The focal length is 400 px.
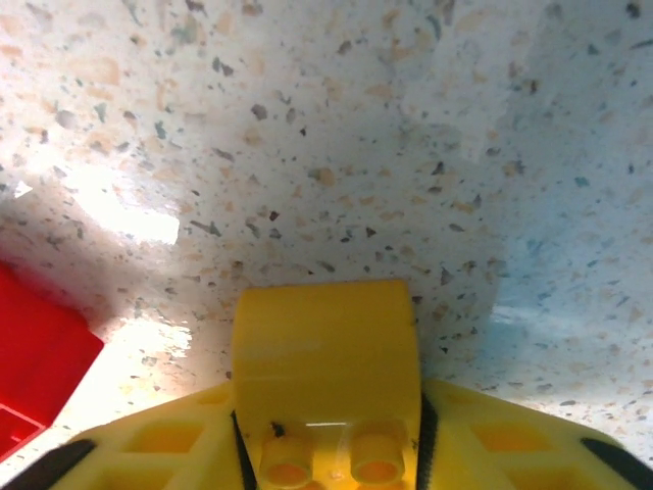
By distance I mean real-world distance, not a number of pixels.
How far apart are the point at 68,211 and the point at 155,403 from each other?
0.051m

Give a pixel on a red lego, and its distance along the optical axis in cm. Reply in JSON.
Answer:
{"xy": [36, 351], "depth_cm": 6.8}

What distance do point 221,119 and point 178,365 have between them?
0.056 m

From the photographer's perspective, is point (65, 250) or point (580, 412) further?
point (580, 412)

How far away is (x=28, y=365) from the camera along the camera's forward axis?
0.066 m

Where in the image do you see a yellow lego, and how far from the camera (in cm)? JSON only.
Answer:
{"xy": [324, 358], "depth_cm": 6.7}

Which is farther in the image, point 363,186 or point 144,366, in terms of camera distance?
point 144,366

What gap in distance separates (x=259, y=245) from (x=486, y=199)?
40 mm

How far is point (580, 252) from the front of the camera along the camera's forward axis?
72mm

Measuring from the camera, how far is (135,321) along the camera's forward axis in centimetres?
8.2

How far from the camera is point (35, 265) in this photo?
7.5cm

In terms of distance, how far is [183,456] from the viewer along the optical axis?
59mm

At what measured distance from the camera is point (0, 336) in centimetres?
6.5

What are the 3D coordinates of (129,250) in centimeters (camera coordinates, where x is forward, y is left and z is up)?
(7.3, 3.7, 0.0)

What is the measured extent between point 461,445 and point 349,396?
0.062ft

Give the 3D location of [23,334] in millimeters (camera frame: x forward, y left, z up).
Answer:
(68, 52, -15)

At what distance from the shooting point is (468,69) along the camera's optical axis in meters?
0.057

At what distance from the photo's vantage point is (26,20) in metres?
0.054
